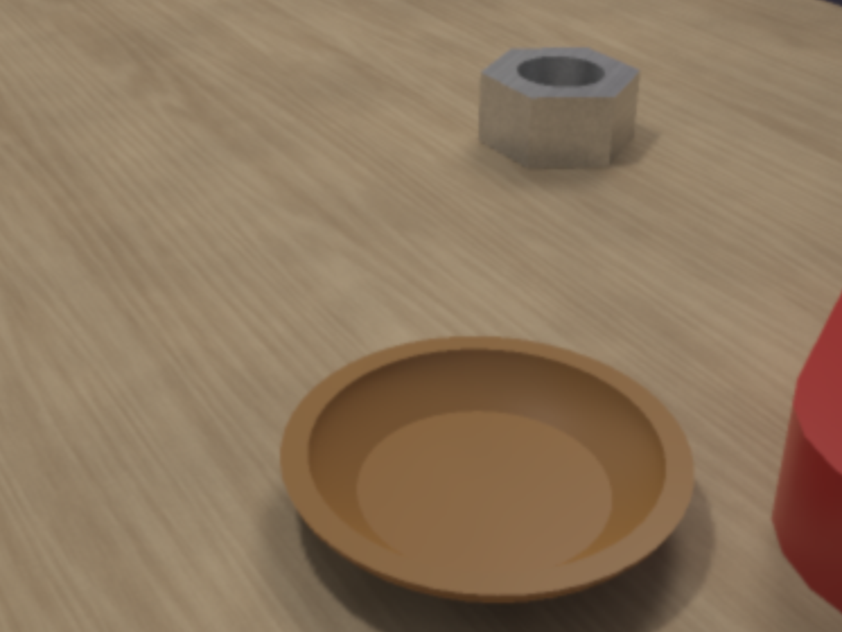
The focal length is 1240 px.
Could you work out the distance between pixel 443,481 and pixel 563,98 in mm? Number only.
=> 140
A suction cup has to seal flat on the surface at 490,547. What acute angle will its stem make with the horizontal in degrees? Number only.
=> 90
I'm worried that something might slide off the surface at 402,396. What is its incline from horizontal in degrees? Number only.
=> 42
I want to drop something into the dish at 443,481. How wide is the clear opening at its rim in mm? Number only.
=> 59
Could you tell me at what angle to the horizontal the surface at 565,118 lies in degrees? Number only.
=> 90
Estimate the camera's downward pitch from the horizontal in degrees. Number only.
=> 32
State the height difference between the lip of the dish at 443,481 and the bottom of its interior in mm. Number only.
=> 9
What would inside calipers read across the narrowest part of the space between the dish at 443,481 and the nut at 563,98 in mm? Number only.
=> 102
